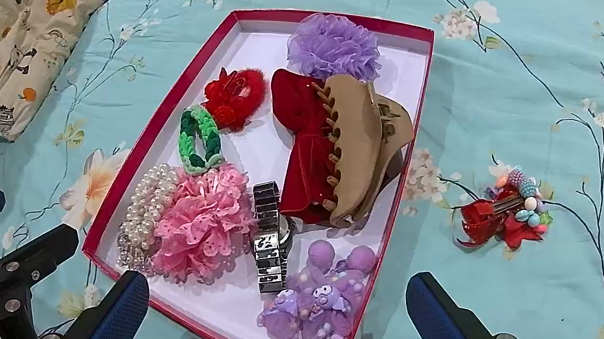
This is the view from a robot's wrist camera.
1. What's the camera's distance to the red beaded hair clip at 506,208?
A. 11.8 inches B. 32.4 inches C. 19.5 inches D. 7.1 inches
D
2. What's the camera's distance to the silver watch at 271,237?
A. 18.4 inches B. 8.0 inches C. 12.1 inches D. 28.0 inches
B
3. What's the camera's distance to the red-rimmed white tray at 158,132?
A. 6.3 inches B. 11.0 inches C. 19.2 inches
B
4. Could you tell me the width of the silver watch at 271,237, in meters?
0.025 meters
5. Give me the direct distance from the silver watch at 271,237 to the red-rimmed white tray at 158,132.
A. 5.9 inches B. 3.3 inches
A
